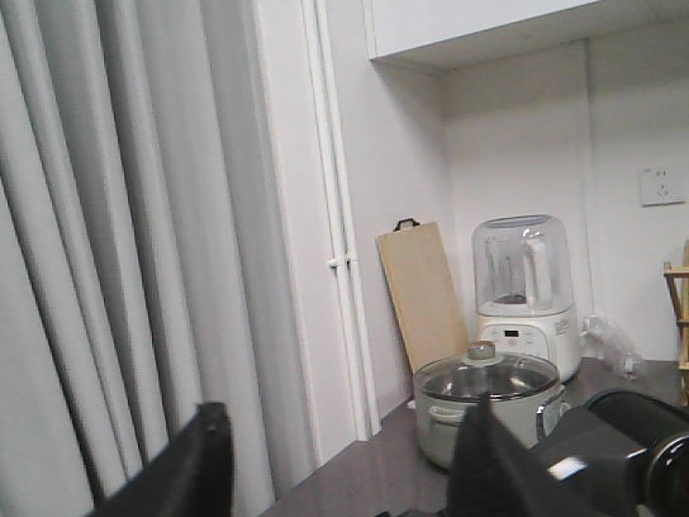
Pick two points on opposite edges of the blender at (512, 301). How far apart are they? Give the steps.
Real size ≈ 20.5 cm
Opposite edges: (475, 305), (571, 296)
Size in the image = √((571 − 475)² + (305 − 296)²) = 96 px
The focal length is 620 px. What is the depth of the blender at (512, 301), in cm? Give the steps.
Depth = focal length × real size ÷ size in the image = 620 × 20.5 ÷ 96 = 132.4 cm
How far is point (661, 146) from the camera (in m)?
1.329
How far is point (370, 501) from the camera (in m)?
0.941
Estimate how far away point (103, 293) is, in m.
0.781
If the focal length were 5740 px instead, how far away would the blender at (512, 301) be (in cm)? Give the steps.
Depth = focal length × real size ÷ size in the image = 5740 × 20.5 ÷ 96 = 1225.7 cm
